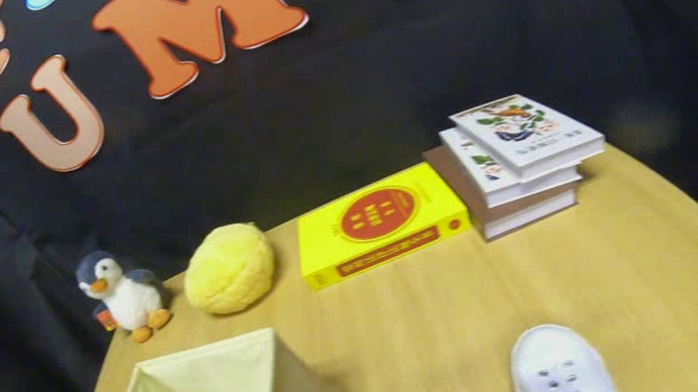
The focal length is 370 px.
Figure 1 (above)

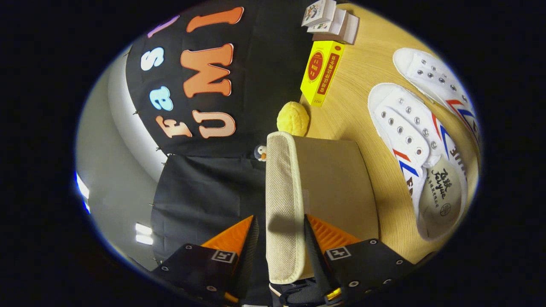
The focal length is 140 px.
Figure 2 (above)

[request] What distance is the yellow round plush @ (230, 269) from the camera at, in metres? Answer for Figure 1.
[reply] 0.536m
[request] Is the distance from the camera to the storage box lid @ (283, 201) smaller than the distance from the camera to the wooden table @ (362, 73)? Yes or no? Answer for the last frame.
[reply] yes
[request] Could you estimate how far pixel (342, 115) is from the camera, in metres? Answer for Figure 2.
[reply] 0.316m
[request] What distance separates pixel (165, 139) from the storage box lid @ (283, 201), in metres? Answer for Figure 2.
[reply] 1.373m
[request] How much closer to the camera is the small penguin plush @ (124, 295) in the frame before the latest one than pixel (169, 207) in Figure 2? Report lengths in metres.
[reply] 0.298m
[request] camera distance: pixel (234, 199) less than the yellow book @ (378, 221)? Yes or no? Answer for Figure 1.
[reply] no
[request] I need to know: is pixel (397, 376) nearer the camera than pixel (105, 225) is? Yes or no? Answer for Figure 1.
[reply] yes
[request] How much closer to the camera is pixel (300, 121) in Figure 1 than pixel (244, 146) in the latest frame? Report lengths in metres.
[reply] 0.390m
